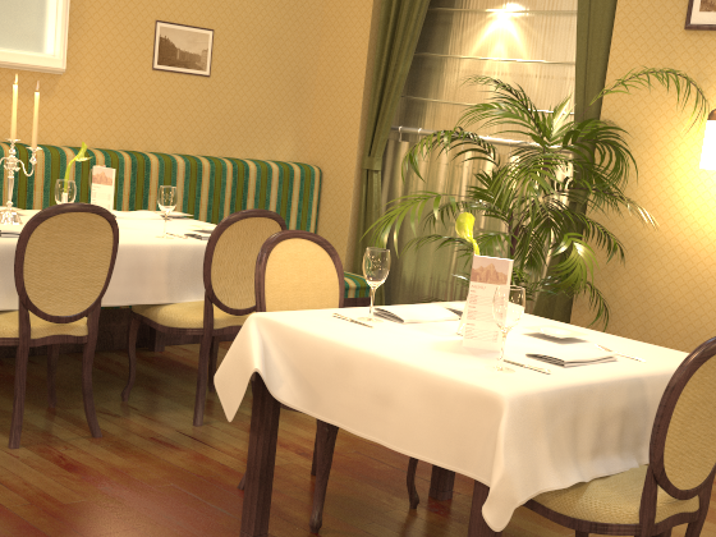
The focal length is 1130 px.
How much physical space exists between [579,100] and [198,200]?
2.42 m

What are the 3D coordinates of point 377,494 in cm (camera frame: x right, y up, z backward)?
(7, -85, -424)

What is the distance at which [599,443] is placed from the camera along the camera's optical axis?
3.11 metres

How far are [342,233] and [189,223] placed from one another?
2.07 meters

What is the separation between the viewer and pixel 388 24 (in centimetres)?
744

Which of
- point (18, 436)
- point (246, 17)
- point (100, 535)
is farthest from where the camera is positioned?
point (246, 17)

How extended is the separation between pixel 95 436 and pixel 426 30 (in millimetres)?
3992

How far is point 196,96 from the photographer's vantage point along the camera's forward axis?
7240 mm

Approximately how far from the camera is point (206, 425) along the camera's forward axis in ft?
16.1

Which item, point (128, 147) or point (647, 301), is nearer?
point (647, 301)

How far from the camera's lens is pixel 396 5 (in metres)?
7.35

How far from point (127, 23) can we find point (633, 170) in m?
3.07

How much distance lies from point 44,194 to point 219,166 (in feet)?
4.04

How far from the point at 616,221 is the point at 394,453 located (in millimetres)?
2165

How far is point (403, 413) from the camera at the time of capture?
304cm

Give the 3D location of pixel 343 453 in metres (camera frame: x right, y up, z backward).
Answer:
(-0.06, -0.77, -4.71)

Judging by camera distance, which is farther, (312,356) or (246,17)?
(246,17)

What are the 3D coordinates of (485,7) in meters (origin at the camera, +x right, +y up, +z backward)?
(0.79, 1.62, -7.15)

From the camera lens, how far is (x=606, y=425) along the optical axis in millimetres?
3137

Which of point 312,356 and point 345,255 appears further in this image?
point 345,255

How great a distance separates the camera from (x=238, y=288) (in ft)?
16.2

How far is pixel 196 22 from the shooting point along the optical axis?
7.15 m

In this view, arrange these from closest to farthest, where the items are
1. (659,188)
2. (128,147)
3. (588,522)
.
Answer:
1. (588,522)
2. (659,188)
3. (128,147)
